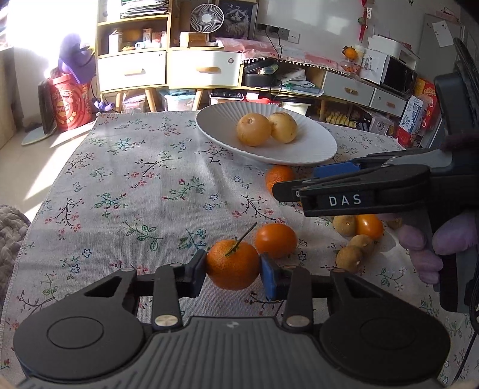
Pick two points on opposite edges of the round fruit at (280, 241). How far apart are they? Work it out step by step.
Physical span: about 3.5 cm
Edges: (256, 232), (295, 248)
Apparent span = sqrt((295 - 256)^2 + (248 - 232)^2) = 42 px
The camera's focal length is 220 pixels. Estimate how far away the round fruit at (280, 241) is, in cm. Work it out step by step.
Distance from the camera = focal length * physical span / apparent span = 220 * 3.5 / 42 = 18.3 cm
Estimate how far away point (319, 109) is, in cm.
136.3
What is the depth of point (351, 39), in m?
1.11
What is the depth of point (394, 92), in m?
1.21
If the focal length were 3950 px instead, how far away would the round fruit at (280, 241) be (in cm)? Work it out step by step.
Distance from the camera = focal length * physical span / apparent span = 3950 * 3.5 / 42 = 329.2 cm
